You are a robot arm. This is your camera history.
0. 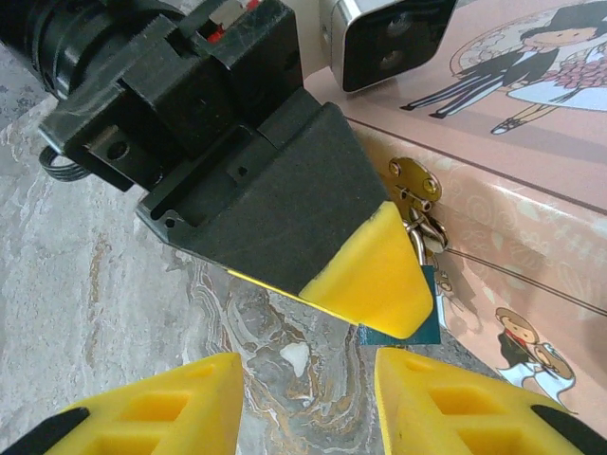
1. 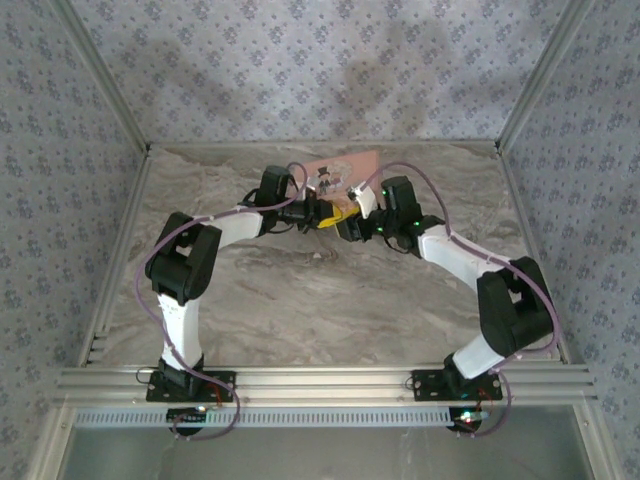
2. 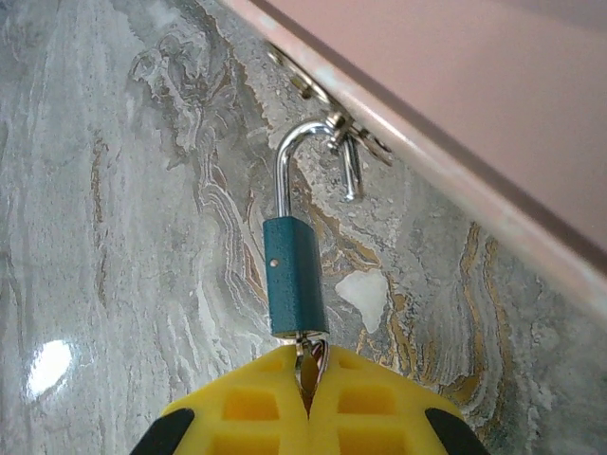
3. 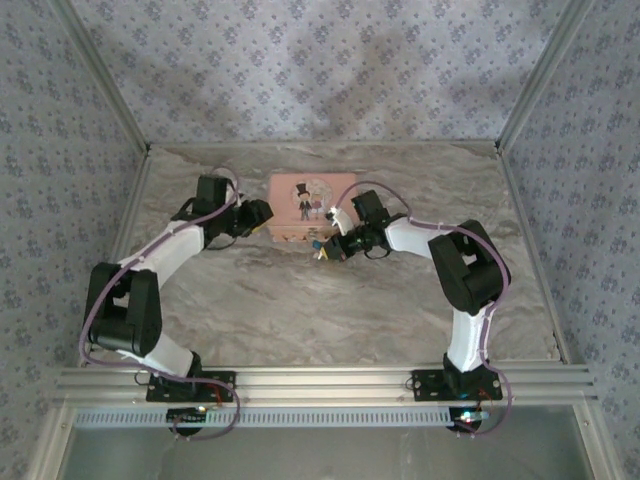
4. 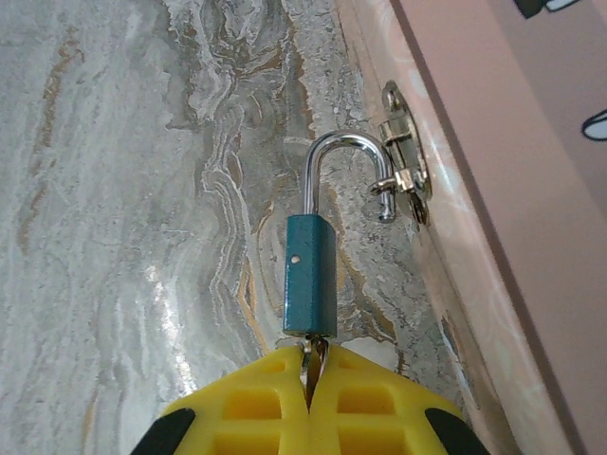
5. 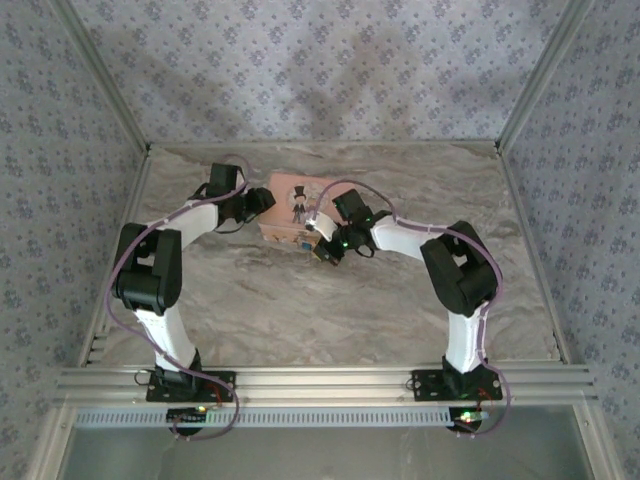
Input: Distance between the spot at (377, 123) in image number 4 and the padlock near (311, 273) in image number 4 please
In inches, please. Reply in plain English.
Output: The spot at (377, 123) in image number 4 and the padlock near (311, 273) in image number 4 are 3.0 in apart.
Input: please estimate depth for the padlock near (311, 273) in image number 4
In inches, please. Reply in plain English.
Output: The camera is separated from the padlock near (311, 273) in image number 4 by 3.4 in.
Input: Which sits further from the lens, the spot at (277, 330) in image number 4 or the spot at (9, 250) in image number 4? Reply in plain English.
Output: Out of the spot at (9, 250) in image number 4 and the spot at (277, 330) in image number 4, the one further from the camera is the spot at (9, 250) in image number 4.
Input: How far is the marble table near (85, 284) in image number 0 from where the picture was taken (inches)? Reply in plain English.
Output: Relative to the camera, the marble table near (85, 284) in image number 0 sits at a depth of 12.8 in.
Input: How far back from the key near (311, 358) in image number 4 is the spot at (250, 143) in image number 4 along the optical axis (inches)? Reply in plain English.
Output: With the key near (311, 358) in image number 4 set to zero depth, the spot at (250, 143) in image number 4 sits at 2.9 in.
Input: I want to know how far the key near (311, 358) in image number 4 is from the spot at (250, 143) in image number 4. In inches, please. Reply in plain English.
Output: Measured point to point, the key near (311, 358) in image number 4 and the spot at (250, 143) in image number 4 are 4.0 in apart.
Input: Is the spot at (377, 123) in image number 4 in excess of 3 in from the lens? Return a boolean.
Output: true
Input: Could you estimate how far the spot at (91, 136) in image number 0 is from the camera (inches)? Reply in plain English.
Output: Along the camera's viewing axis, the spot at (91, 136) in image number 0 is 3.5 in out.
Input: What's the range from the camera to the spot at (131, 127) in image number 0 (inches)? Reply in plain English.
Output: The depth of the spot at (131, 127) in image number 0 is 3.6 in.
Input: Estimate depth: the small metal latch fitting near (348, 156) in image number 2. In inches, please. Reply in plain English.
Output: The small metal latch fitting near (348, 156) in image number 2 is at a depth of 4.0 in.
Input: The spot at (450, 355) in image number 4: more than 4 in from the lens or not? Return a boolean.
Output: true
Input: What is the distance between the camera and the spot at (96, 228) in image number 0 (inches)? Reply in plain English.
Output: The range from the camera to the spot at (96, 228) in image number 0 is 14.1 in.
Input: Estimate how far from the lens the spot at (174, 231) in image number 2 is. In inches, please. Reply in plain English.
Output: The z-distance from the camera to the spot at (174, 231) in image number 2 is 7.5 in.
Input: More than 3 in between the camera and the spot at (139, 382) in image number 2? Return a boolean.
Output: true
